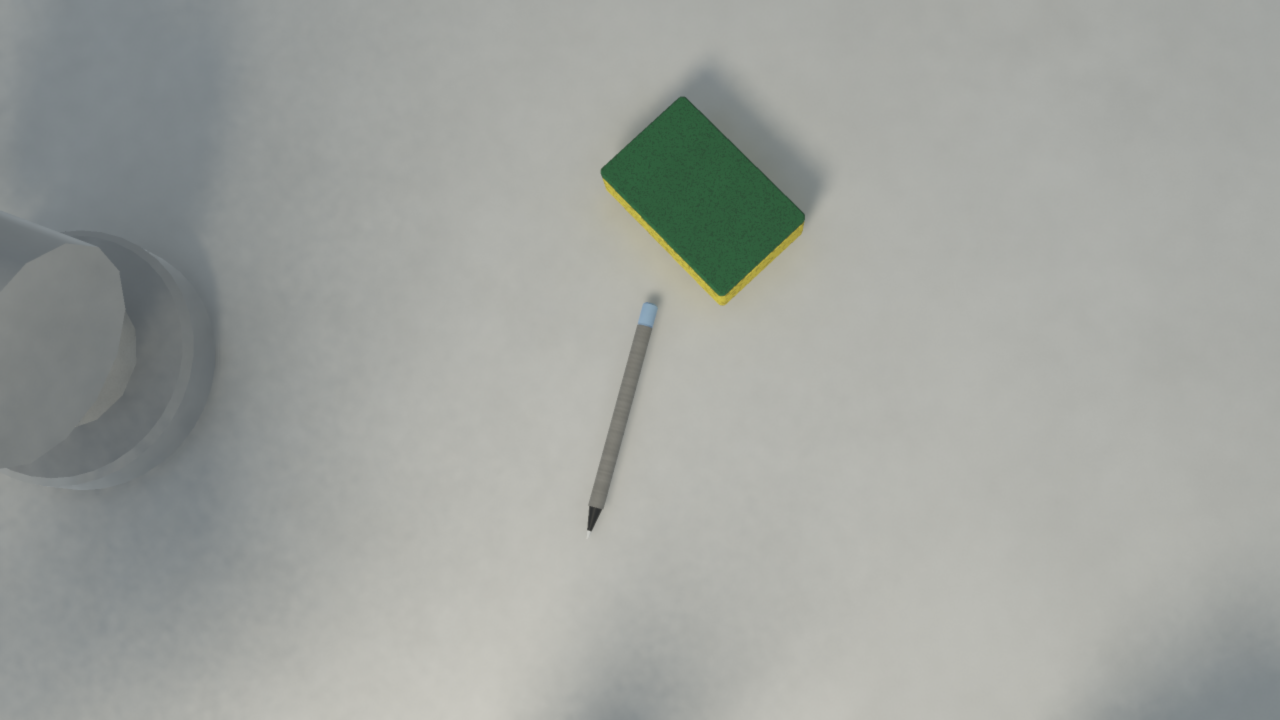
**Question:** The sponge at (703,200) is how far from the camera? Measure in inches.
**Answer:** roughly 24.9 inches

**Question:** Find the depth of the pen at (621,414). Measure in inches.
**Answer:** roughly 25.0 inches

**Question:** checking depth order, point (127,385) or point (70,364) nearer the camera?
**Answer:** point (70,364)

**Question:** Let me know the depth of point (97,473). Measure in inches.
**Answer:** roughly 24.7 inches

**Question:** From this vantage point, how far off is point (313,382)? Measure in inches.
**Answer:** roughly 26.0 inches

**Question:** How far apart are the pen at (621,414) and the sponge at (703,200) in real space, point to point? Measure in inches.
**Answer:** roughly 4.7 inches

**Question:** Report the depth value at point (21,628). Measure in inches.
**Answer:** roughly 25.6 inches

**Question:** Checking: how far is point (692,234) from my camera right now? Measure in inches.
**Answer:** roughly 24.7 inches

